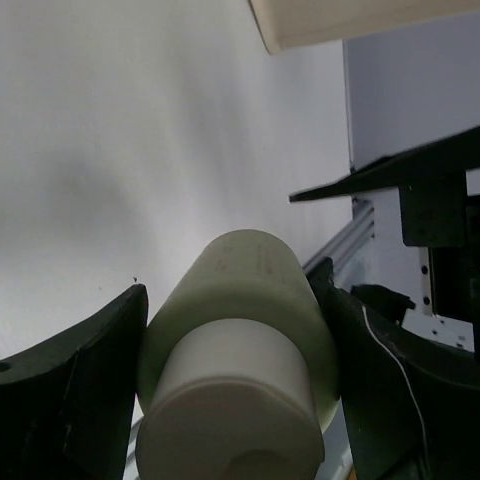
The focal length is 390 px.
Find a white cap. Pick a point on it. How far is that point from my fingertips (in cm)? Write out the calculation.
Where the fingertips would meet: at (242, 294), depth ≈ 14.9 cm
White cap: at (231, 415), depth ≈ 9.0 cm
Forward = object depth - fingertip depth = 9.0 - 14.9 = -5.9 cm
Right of the fingertips ≈ -0.2 cm
Down from the fingertips ≈ 2.1 cm
Straight-line distance = √(forward² + right² + down²) = √((-5.9)² + (-0.2)² + 2.1²) = 6.3 cm
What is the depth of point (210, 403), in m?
0.09
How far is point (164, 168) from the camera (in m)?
0.35
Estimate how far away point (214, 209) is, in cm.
40.7
